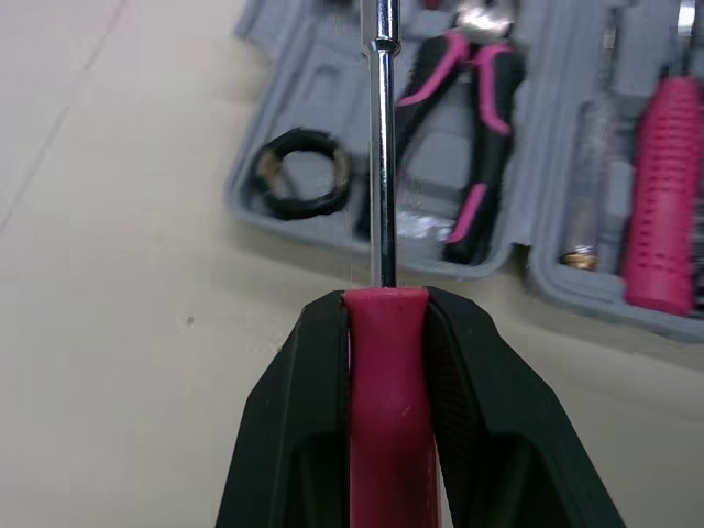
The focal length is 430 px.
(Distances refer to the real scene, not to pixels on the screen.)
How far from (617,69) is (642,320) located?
0.375 feet

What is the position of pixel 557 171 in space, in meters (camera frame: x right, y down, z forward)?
(0.087, -0.039, 0.179)

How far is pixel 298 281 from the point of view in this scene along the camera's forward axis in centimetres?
19.7

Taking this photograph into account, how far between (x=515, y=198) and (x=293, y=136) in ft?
0.339

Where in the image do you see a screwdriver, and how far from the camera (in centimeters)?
(383, 209), 9.7 centimeters

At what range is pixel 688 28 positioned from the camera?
192mm

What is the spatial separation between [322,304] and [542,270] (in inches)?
4.51

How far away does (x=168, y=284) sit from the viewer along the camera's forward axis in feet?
0.679

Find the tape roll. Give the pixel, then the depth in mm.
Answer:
(299, 176), 198 mm

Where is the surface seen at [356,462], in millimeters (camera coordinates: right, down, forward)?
(1, 37, 80)

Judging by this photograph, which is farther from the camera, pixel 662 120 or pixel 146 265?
pixel 146 265

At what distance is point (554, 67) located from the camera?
193mm

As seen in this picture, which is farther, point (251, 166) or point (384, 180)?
point (251, 166)

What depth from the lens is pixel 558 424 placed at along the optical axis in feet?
0.195

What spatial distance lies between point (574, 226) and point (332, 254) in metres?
0.103

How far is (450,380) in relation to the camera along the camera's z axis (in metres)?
0.070

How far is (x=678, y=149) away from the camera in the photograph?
0.171 m

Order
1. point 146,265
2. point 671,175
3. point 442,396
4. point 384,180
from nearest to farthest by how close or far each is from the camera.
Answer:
point 442,396, point 384,180, point 671,175, point 146,265

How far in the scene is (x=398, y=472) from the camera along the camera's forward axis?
0.260 feet
